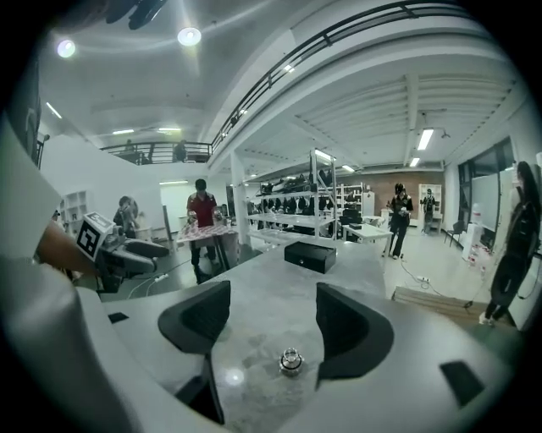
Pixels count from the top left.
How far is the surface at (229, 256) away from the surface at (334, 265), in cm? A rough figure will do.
153 cm.
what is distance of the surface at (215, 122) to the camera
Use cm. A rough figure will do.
471 cm.
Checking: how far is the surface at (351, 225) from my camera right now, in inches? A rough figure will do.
88 in.
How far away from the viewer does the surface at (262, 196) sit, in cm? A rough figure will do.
238 cm.
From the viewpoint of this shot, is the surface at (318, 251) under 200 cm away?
Yep.
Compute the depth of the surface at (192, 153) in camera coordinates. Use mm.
4555 mm.
